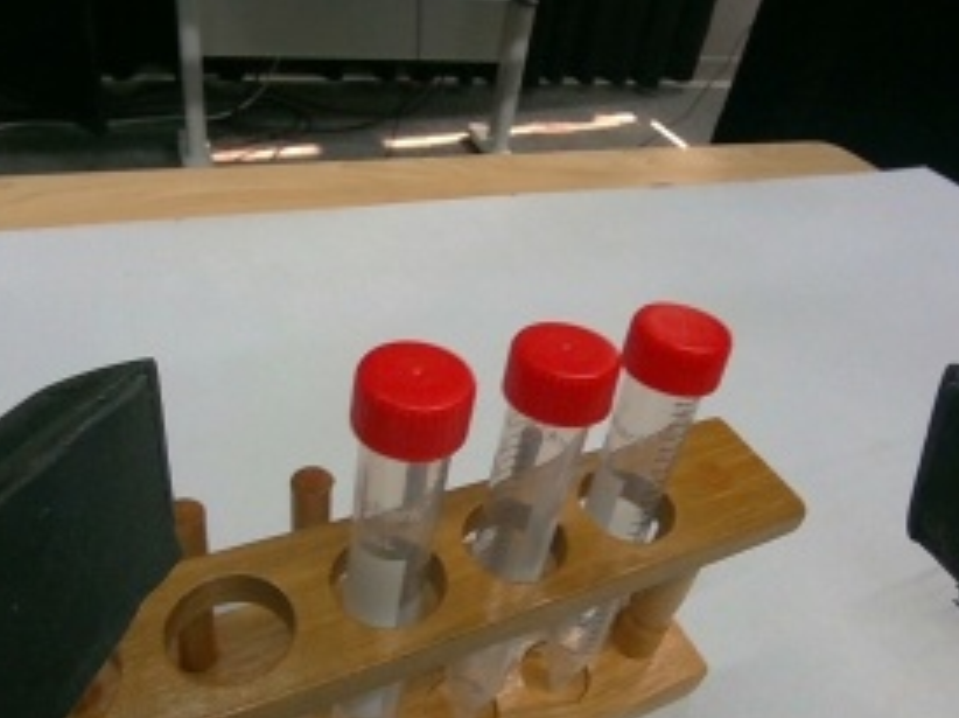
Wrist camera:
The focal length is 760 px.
How wide should I open the fingers to get around the red cap at (x=414, y=380) in metres? No need to be exact. Leave out the unit.
=> 0.02
Where along the depth axis is the red cap at (x=414, y=380), counting from the camera in metres? No need to be exact. Leave out the unit.
=> 0.13
